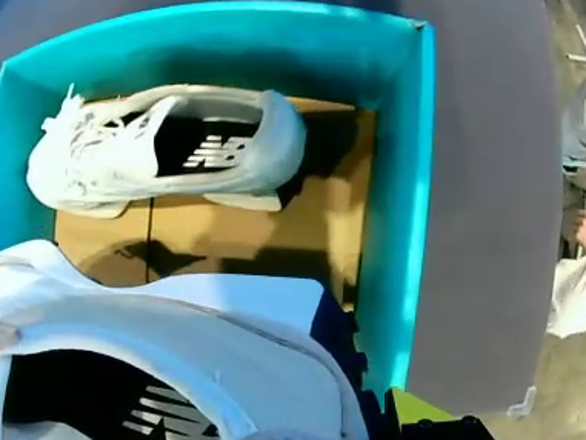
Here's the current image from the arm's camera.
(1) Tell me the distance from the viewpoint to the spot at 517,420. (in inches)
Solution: I'd estimate 39.5in.
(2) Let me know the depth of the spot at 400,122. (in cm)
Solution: It's 20.4cm away.
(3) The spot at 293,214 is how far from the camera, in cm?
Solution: The camera is 30.0cm from the spot at 293,214.
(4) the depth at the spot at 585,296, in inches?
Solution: Estimated at 19.5in.
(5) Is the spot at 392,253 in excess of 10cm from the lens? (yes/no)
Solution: yes
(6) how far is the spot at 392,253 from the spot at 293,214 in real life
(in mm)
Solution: About 128mm.
